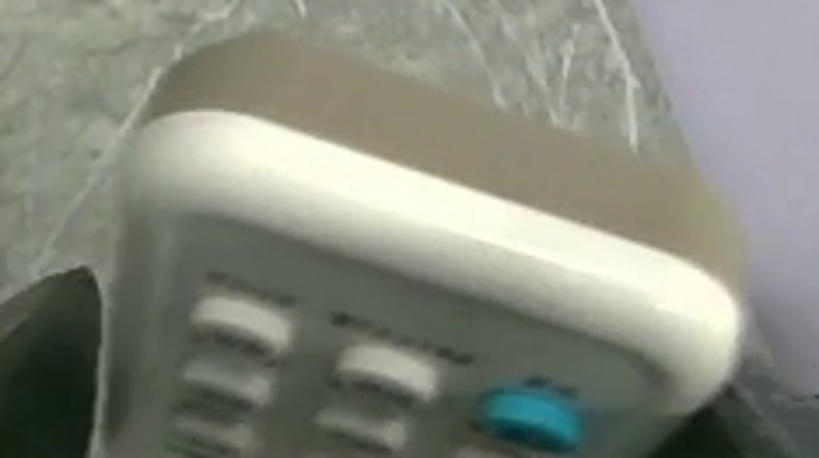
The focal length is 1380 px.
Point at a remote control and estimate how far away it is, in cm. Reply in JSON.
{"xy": [414, 316], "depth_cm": 10.4}
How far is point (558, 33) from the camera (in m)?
0.67
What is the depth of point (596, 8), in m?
0.70
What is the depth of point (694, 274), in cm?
9.9
